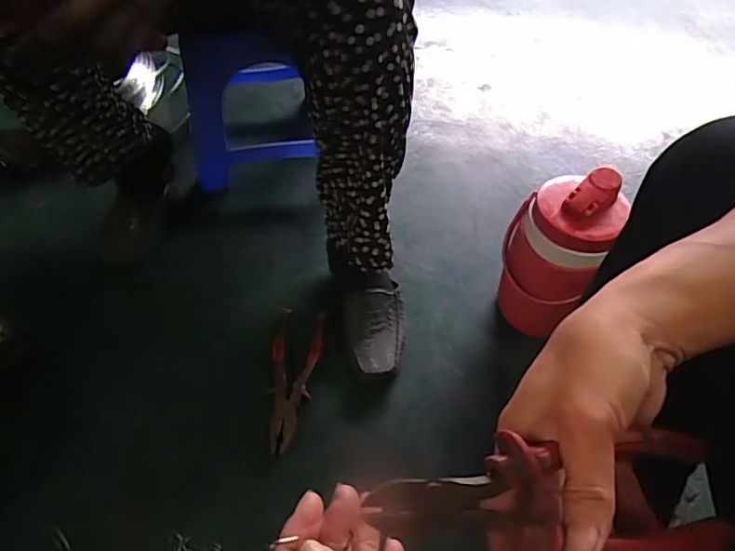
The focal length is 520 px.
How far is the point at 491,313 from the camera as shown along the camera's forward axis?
730 millimetres

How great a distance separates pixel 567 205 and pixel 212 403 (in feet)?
1.58

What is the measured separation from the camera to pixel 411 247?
2.669 feet

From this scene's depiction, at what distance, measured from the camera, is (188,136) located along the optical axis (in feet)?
2.79

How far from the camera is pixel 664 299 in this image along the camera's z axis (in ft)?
0.79

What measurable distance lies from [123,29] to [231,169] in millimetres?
513

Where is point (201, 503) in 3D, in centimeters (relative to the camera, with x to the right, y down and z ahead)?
(-18.4, 25.3, 58.2)

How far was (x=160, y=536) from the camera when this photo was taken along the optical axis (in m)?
0.56

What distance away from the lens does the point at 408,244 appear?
32.05 inches

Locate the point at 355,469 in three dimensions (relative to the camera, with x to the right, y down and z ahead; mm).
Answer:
(-13, 225, 607)

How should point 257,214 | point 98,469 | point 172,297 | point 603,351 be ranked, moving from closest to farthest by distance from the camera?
point 603,351 < point 98,469 < point 172,297 < point 257,214

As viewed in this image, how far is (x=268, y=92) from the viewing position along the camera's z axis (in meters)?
1.03

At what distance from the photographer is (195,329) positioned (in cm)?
72.3

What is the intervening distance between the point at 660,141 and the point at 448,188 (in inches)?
18.31

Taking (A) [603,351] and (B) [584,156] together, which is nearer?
(A) [603,351]

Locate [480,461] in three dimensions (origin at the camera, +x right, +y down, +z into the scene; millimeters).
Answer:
(131, 216, 609)

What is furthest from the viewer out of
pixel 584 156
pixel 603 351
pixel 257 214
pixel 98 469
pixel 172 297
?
pixel 584 156

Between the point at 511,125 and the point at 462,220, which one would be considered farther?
the point at 511,125

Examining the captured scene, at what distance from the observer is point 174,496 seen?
22.98 inches

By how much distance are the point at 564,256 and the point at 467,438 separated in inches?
9.48

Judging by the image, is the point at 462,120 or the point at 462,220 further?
the point at 462,120

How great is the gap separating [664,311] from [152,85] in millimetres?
1098

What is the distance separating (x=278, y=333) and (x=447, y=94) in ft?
2.11
